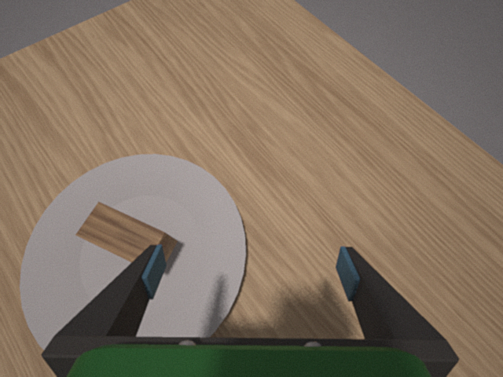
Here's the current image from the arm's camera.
What planar nudge makes the fingers point straight at pixel <136, 13>?
Options: 16.6 cm to the left; 12.8 cm down | 16.6 cm to the left; 12.8 cm up | 16.6 cm to the right; 12.8 cm down | 16.6 cm to the right; 12.8 cm up
Answer: 16.6 cm to the left; 12.8 cm up
gap between jaw tips and the plate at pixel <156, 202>?
Options: 11.0 cm | 16.9 cm | 7.1 cm | 25.9 cm
Answer: 16.9 cm
How far across, left or right, is the block from the jaws?
Options: 10.3 cm to the right | 10.3 cm to the left
Answer: 10.3 cm to the left
Which of pixel <23, 181> or pixel <107, 166> is nearest the gripper's fingertips?
Options: pixel <107, 166> | pixel <23, 181>
Answer: pixel <107, 166>
Would the block remain out ahead of the end effector after it moves 10 cm forward?
Options: No | Yes
Answer: No
how far till the fingertips are even with pixel <136, 13>
Options: 158.0 cm | 73.7 cm | 34.4 cm | 338.7 cm
Answer: 34.4 cm
